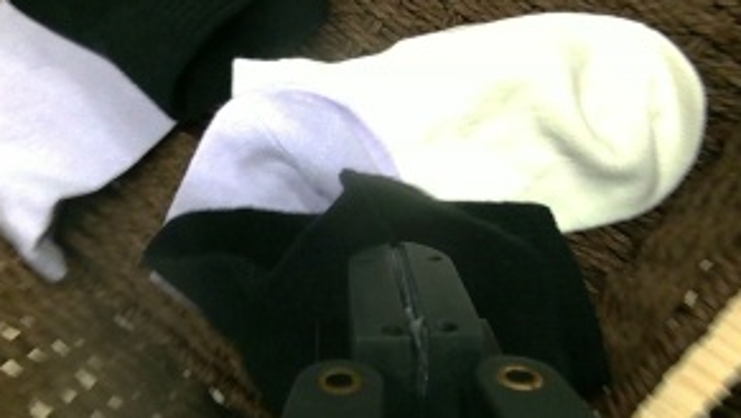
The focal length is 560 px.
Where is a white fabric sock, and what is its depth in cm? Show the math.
Position in the image: (536, 108)
Edges: (224, 108), (702, 127)
Apparent span = sqrt((702 - 224)^2 + (127 - 108)^2) = 478 px
Actual span ≈ 16.5 cm
Depth = focal length * actual span / apparent span = 560 * 16.5 / 478 = 19.3 cm
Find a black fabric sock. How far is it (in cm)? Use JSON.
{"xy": [176, 11], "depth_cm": 18.5}
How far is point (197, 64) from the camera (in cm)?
19.1
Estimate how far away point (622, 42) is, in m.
0.191
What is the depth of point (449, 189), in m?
0.203
